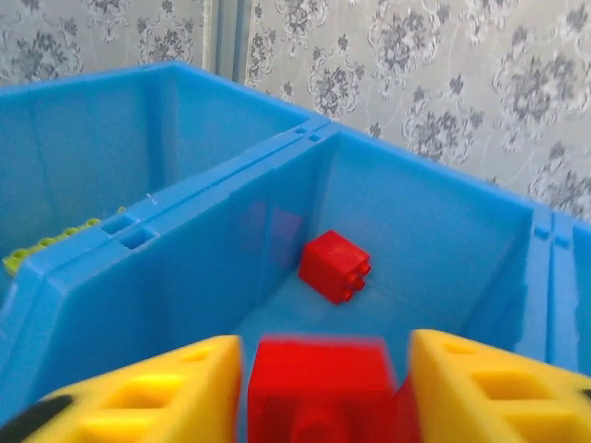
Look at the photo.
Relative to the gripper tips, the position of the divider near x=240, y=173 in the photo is higher.
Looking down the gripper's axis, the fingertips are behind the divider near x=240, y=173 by 11.5 centimeters.
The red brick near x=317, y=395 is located 1.3 centimeters from the end effector's fingertips.
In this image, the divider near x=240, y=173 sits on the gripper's left.
